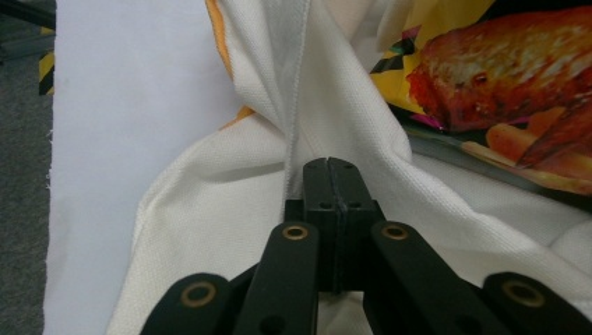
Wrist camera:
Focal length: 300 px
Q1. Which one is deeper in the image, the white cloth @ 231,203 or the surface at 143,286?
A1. The white cloth @ 231,203, by depth.

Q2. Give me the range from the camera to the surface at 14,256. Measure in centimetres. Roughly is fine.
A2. 78 cm from the camera.

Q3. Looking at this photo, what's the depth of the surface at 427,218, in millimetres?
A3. The depth is 95 mm.

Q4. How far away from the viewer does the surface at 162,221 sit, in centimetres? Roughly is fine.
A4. Looks like 12 cm.

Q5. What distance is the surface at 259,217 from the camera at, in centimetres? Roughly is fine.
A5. About 11 cm from the camera.

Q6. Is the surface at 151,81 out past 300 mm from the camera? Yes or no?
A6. No.

